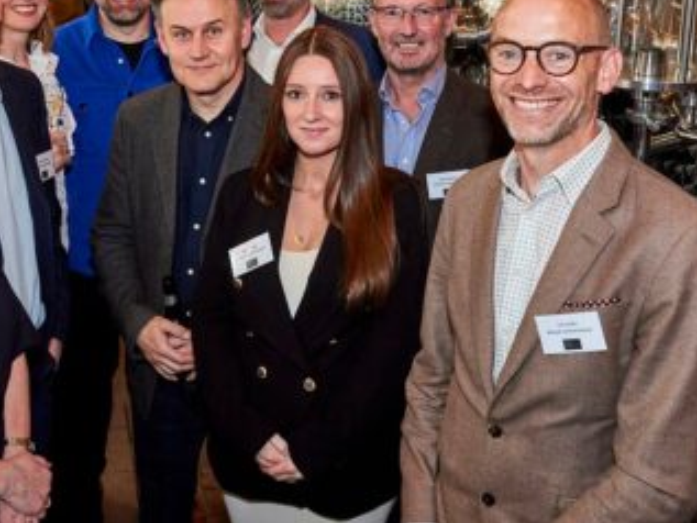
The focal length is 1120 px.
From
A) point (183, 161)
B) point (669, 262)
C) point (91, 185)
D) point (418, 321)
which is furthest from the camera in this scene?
point (91, 185)

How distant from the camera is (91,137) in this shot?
3.32 meters

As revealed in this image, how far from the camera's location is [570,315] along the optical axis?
5.94 feet

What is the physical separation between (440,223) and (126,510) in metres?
2.12

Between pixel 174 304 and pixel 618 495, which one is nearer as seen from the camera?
pixel 618 495

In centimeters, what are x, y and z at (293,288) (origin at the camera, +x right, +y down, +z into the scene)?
(-11, 6, 229)

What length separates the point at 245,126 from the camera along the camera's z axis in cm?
266

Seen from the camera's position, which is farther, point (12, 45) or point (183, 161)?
point (12, 45)

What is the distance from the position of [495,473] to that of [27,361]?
3.46 ft

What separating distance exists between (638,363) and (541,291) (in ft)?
0.61

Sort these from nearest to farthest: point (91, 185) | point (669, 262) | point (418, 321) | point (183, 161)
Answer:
1. point (669, 262)
2. point (418, 321)
3. point (183, 161)
4. point (91, 185)

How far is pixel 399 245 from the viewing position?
2271mm

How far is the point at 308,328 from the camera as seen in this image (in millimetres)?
2261

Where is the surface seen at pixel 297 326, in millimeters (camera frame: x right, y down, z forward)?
(-103, 131, 2269)

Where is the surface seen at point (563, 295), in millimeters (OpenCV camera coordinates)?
(339, 53, 1818)

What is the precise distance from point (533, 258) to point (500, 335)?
0.47 ft

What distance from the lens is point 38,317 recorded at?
2813 millimetres

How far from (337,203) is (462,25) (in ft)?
6.02

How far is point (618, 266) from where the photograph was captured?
1.78m

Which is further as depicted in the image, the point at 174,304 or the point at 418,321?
the point at 174,304

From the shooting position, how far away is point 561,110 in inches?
72.6

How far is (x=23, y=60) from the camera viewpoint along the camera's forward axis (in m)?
3.34

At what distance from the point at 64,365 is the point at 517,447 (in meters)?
1.88
